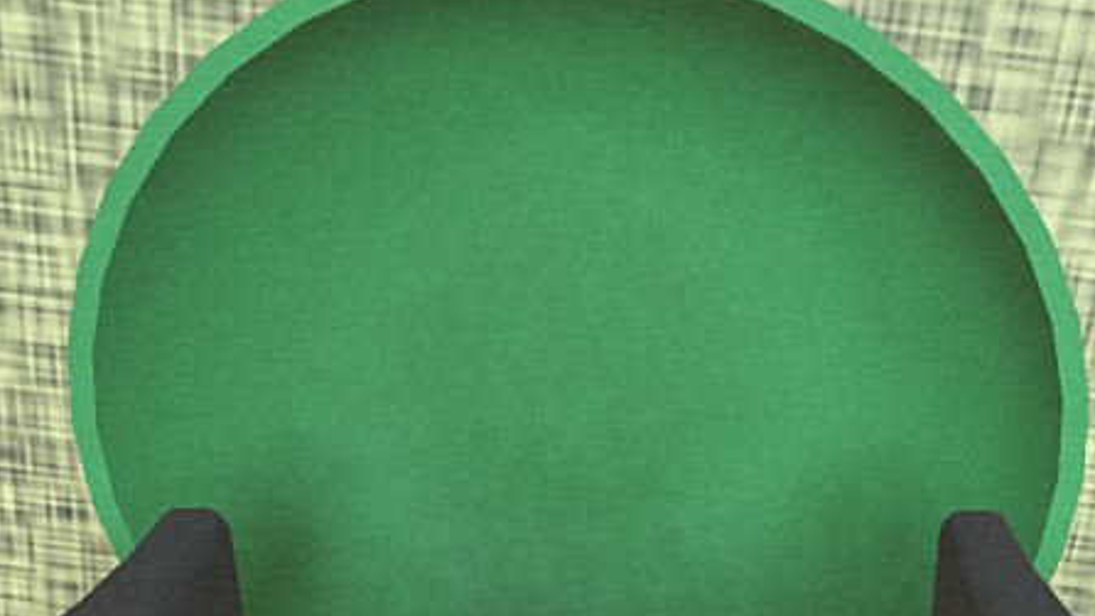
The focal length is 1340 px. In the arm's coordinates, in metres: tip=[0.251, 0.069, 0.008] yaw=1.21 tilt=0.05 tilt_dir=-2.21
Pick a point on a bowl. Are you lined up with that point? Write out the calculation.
Bowl: at (578, 376)
Spot straight below the gripper: (623, 386)
Offset right in the image ≈ -0.007 m
Offset up in the image ≈ 0.001 m
Image right, in the arm's axes = (cos(yaw), sin(yaw)) = (cos(1.21), sin(1.21)) = (0.353, 0.936)
Image up, in the arm's axes = (-sin(yaw), cos(yaw)) = (-0.936, 0.353)
Move = offset right × image right + offset up × image up = -0.007 × (0.353, 0.936) + 0.001 × (-0.936, 0.353) = (-0.003, -0.006) m
Goal = tip + move = (0.251, 0.069) + (-0.003, -0.006) = (0.248, 0.063) m
Length of the move = √((-0.003)² + (-0.006)²) = 0.007 m
Lined up (within 0.02 m)? 0.007 < 0.02, so yes
